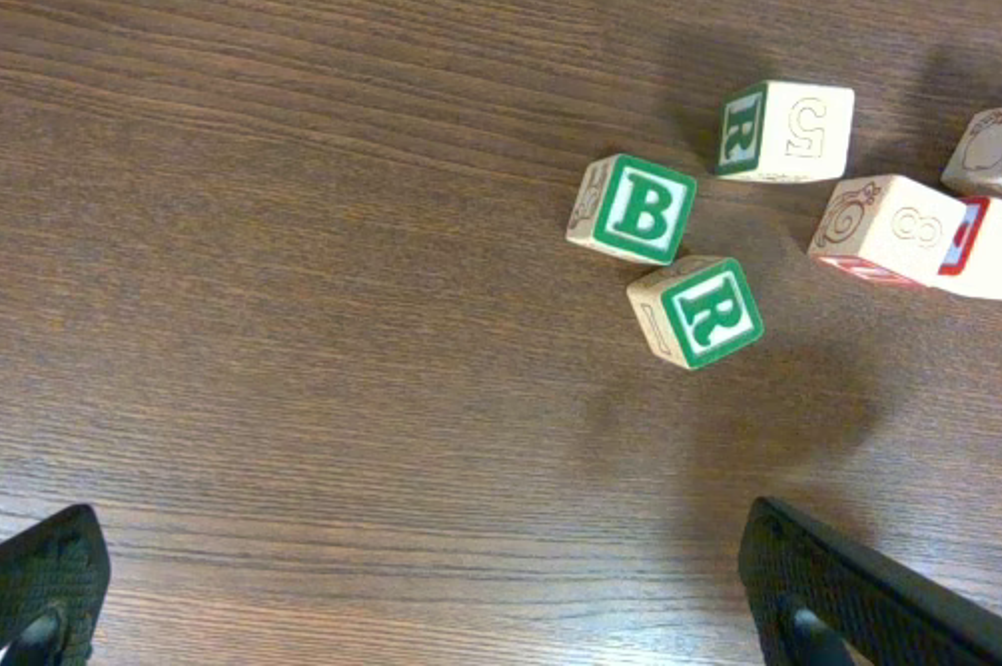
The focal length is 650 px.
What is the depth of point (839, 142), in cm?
21.5
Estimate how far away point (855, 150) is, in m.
0.249
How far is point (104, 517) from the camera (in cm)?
24.4
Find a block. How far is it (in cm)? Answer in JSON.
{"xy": [783, 118], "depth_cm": 21.4}
